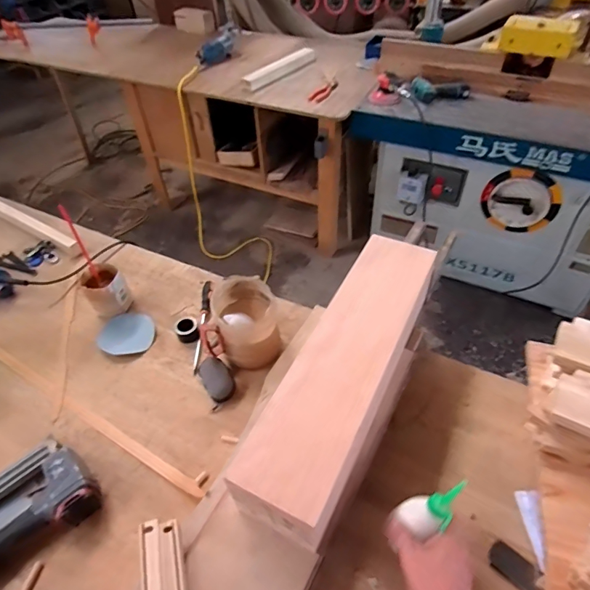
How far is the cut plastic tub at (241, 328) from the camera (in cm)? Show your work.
Edges: (246, 276), (246, 369)
True size across the view: about 17.7 cm
Size in the image = 369 - 276 = 93 px
Focal length: about 420 px
Depth = focal length * true size / size in the image = 420 * 17.7 / 93 = 79.9 cm
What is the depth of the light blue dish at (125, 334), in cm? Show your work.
Edges: (97, 335), (155, 335)
True size across the view: about 12.1 cm
Size in the image = 155 - 97 = 58 px
Depth = focal length * true size / size in the image = 420 * 12.1 / 58 = 87.6 cm
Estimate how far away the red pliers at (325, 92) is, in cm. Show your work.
Edges: (309, 101), (338, 82)
True size across the view: about 13.4 cm
Size in the image = sqrt((338 - 309)^2 + (101 - 82)^2) = 35 px
Depth = focal length * true size / size in the image = 420 * 13.4 / 35 = 160.8 cm
